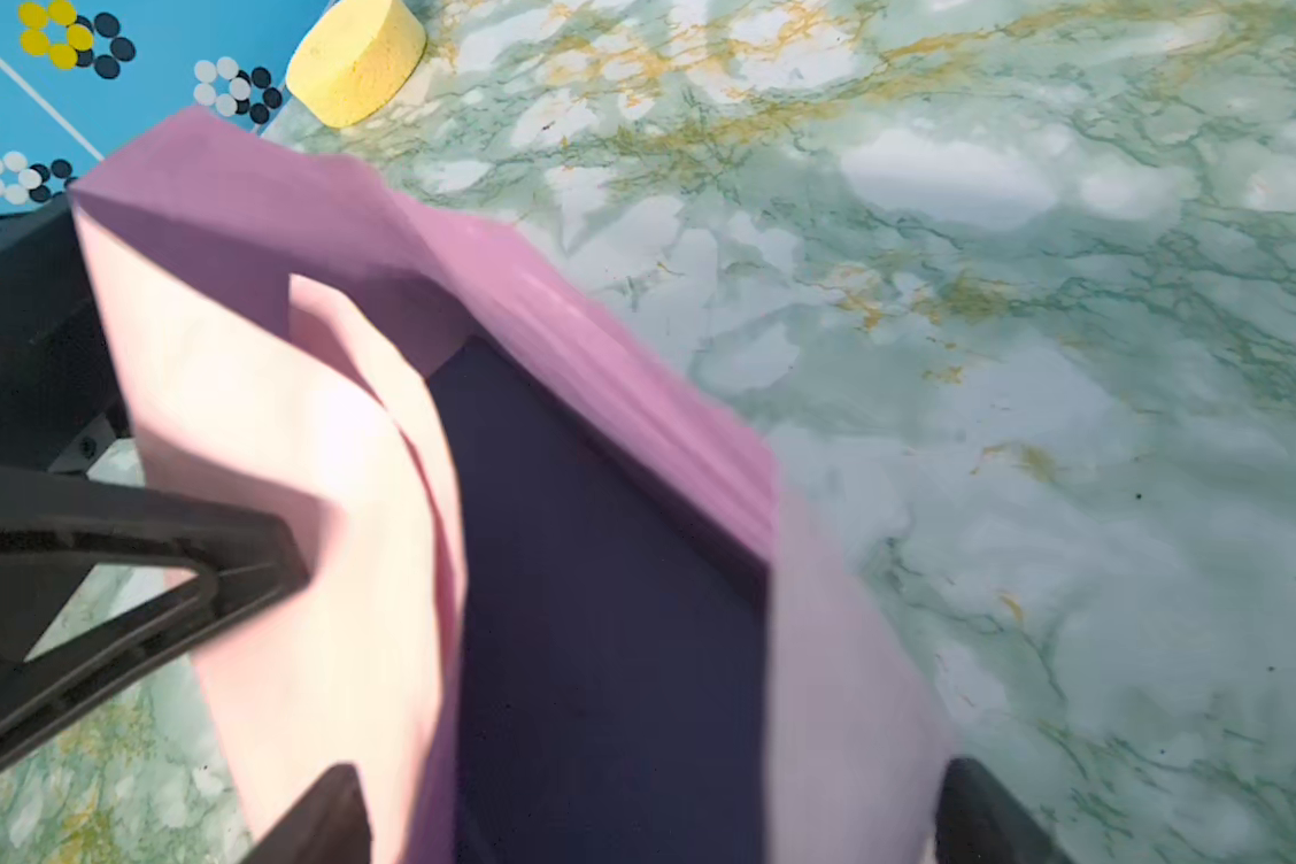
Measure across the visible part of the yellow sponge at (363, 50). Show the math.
Actual size ≈ 9.6 cm
Endpoints: (307, 107), (406, 8)
Size in pixels = √((406 − 307)² + (107 − 8)²) = 140 px
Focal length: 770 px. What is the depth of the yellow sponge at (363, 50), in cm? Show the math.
Depth = focal length × actual size ÷ size in pixels = 770 × 9.6 ÷ 140 = 52.8 cm
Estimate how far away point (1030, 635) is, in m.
0.210
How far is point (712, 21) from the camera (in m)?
0.410
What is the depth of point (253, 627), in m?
0.142
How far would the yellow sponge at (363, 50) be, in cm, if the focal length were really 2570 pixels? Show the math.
Depth = focal length × actual size ÷ size in pixels = 2570 × 9.6 ÷ 140 = 176.2 cm
